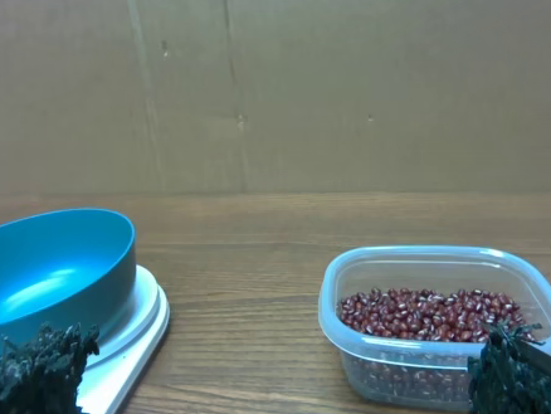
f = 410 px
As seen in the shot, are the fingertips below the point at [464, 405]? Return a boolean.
False.
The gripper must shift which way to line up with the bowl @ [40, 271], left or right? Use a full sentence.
From the hand's current position, the bowl @ [40, 271] is to the left.
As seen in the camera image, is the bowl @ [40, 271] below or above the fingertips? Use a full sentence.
In the camera image, the bowl @ [40, 271] is above the fingertips.
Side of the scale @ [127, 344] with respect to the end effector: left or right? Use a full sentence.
To center on the scale @ [127, 344], the arm must translate left.
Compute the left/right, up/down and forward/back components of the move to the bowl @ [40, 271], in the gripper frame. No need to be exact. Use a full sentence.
In the end effector's own frame, reaching the bowl @ [40, 271] takes a move of 233 millimeters to the left, 146 millimeters down and 249 millimeters forward.
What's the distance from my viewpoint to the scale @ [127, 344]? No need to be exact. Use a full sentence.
The estimated depth of the scale @ [127, 344] from the camera is 326 millimeters.
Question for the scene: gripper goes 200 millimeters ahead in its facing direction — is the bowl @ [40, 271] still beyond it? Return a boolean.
true
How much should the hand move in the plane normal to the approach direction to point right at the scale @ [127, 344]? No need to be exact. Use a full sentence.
The sideways and vertical offset from the gripper's axis to the scale @ [127, 344] is 127 millimeters to the left and 166 millimeters down.
